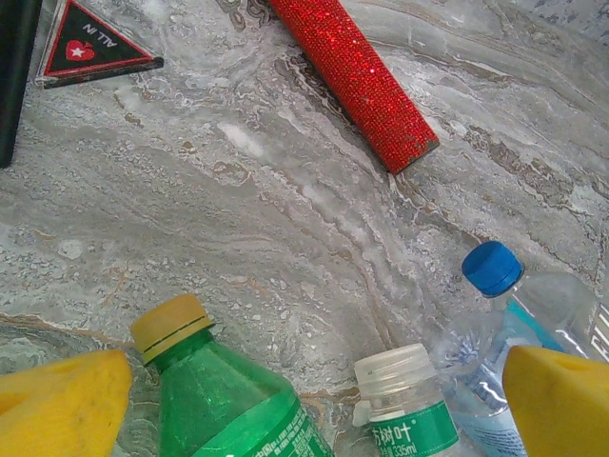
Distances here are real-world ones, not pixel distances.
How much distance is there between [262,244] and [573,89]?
1.296ft

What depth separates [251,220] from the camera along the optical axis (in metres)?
0.222

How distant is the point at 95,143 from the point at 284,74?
13.5cm

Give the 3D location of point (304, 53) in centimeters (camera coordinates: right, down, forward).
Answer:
(-0.3, -13.3, 28.2)

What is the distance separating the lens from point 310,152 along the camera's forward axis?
25.3 cm

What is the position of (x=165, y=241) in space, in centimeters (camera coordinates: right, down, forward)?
(-7.8, 0.7, 20.1)

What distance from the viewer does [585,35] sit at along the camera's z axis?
1.484ft

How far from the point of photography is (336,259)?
0.763ft

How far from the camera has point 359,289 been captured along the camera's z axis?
231 millimetres

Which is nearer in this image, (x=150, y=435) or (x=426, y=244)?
(x=150, y=435)

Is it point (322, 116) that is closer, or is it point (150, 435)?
point (150, 435)

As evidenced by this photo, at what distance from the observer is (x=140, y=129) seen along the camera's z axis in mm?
217

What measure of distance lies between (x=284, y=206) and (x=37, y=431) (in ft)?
0.585

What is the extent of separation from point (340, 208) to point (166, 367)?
0.142m

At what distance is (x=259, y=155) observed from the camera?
0.782ft

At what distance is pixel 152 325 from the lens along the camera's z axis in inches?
5.84
